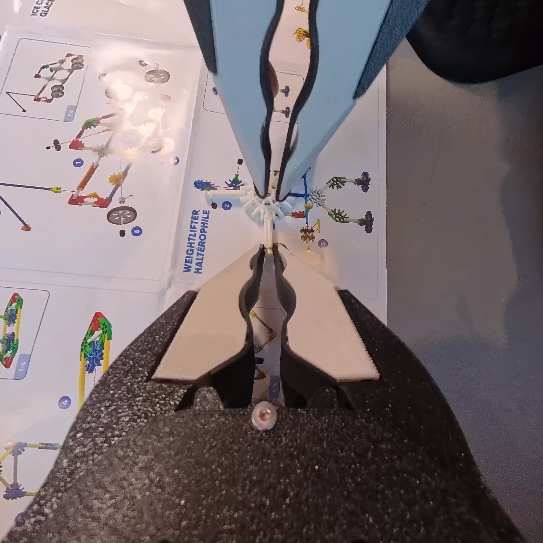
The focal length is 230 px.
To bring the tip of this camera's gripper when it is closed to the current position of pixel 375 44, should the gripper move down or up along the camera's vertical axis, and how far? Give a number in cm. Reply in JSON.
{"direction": "up", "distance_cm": 6.9}

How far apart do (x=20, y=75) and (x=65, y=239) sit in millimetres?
131

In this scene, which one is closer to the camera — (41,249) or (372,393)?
(372,393)

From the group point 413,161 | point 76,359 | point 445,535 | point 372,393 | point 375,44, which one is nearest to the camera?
point 445,535

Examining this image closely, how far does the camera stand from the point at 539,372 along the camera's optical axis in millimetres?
151

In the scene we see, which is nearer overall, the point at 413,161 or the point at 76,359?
the point at 76,359

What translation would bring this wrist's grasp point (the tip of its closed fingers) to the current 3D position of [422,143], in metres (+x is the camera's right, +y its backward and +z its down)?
(0.118, -0.025, -0.086)

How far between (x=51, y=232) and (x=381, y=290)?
0.721 ft

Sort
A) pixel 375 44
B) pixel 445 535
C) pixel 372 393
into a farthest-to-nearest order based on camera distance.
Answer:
pixel 375 44
pixel 372 393
pixel 445 535

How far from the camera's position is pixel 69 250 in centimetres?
14.5

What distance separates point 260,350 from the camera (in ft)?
0.467

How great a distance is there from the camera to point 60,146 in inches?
6.19

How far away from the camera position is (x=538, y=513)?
0.444ft

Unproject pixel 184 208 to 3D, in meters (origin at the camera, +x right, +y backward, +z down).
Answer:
(-0.059, -0.156, -0.044)

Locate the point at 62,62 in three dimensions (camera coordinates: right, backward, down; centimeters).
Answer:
(-15.4, -16.8, -15.4)

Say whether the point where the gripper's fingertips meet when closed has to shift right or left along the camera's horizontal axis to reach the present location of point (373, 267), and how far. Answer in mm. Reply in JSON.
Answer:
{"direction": "right", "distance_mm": 70}

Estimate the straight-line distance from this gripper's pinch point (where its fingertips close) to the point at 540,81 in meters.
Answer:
0.278

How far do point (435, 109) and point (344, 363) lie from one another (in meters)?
0.225

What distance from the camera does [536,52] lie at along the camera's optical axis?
182mm

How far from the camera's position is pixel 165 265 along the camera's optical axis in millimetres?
148

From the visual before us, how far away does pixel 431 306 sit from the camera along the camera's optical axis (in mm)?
155

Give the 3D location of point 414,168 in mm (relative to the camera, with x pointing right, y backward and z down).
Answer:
(109, -173, -78)

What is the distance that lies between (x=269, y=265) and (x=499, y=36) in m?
0.251

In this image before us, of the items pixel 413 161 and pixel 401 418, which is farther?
pixel 413 161

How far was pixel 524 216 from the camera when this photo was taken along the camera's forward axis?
0.172 m

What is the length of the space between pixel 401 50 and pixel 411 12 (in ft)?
0.537
